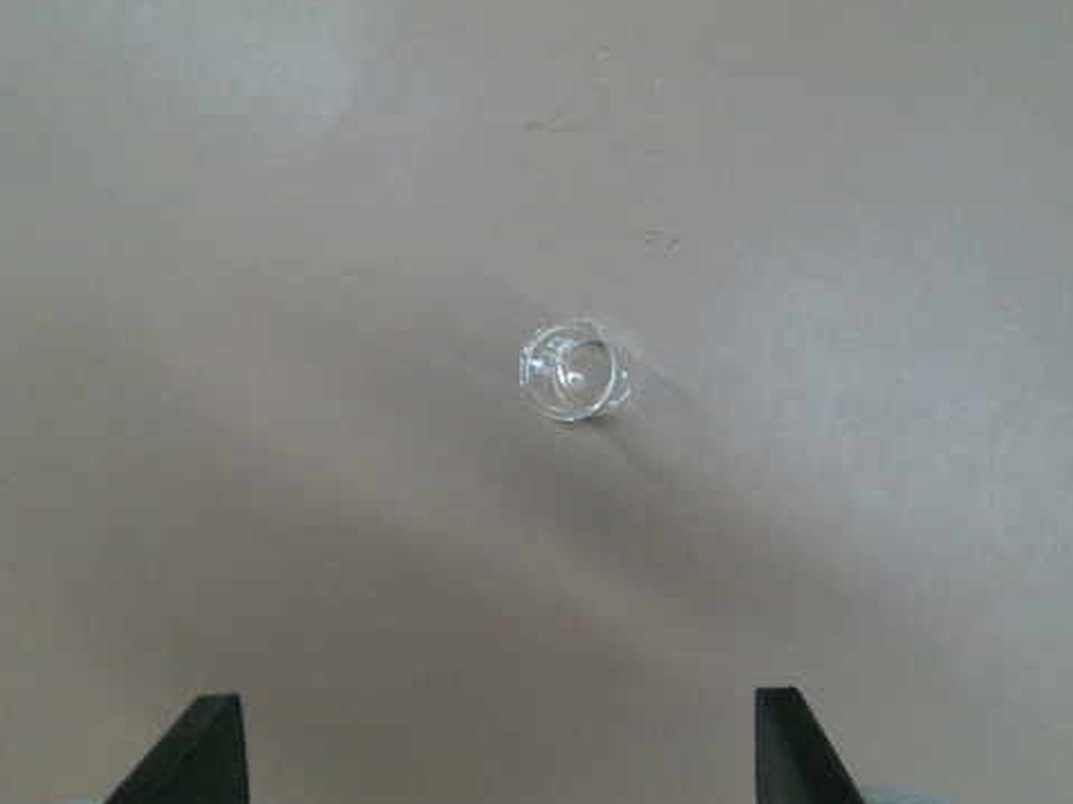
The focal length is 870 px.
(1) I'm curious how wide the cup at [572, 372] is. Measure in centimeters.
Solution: Looks like 6.3 centimeters.
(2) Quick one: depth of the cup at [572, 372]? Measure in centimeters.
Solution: Approximately 47.8 centimeters.
